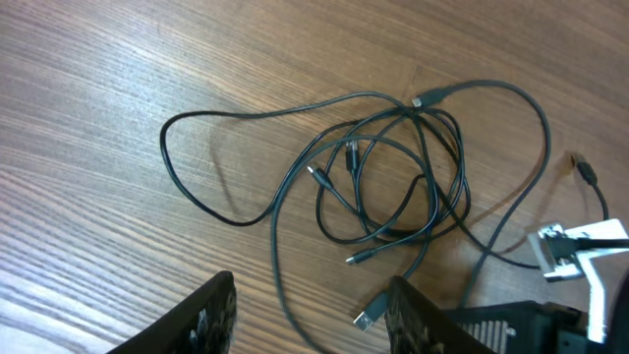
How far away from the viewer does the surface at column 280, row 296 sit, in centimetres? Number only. 27.4
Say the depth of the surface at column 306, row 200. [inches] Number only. 11.0
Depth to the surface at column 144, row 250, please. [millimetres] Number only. 260
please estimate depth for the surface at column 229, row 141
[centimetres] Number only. 27.2
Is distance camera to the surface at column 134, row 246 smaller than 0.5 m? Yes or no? Yes
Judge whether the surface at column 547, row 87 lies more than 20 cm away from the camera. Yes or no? Yes
